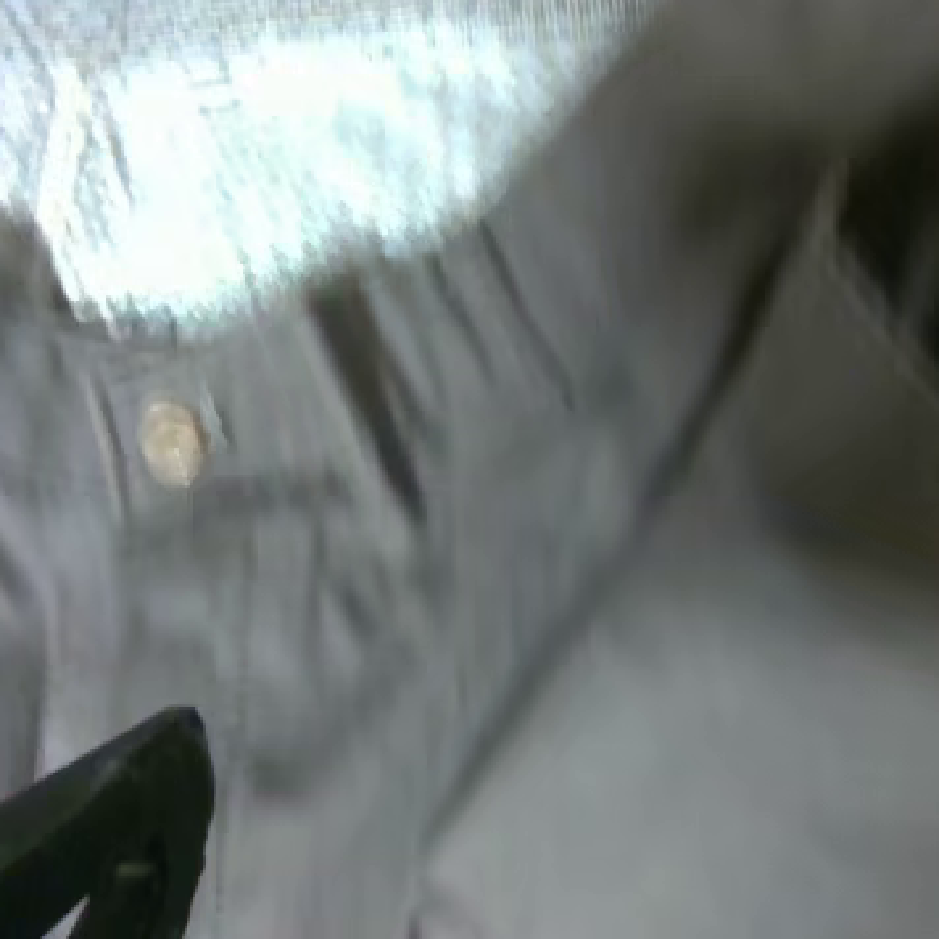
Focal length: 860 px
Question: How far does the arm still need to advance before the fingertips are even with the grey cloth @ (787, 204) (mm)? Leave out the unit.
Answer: 115

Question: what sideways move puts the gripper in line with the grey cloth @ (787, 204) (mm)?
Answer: right: 41

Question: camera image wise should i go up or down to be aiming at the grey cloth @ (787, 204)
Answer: up

